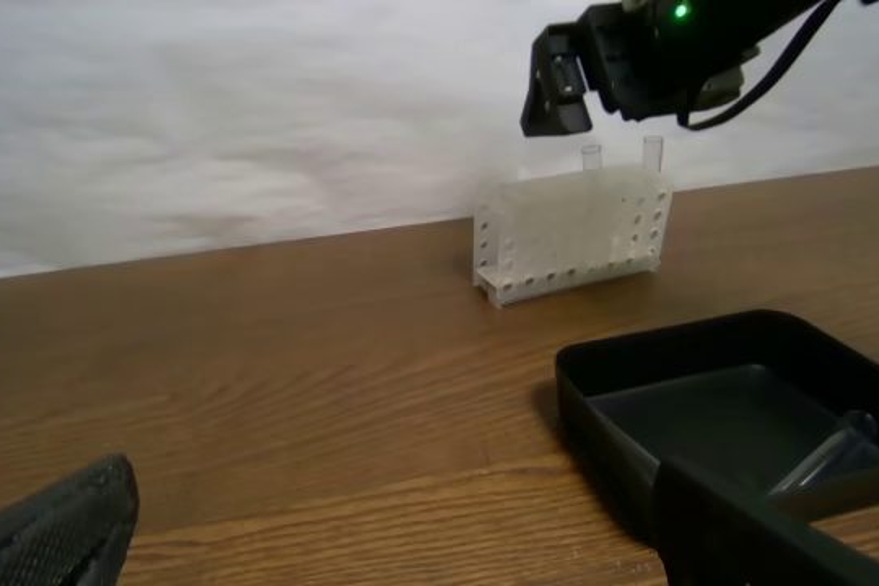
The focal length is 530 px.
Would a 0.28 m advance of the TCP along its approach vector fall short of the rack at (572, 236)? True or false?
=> True
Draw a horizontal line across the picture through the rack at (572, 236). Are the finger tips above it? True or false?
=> False
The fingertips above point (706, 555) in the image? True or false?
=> True
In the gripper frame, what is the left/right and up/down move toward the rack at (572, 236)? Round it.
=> Right: 14 cm; down: 9 cm
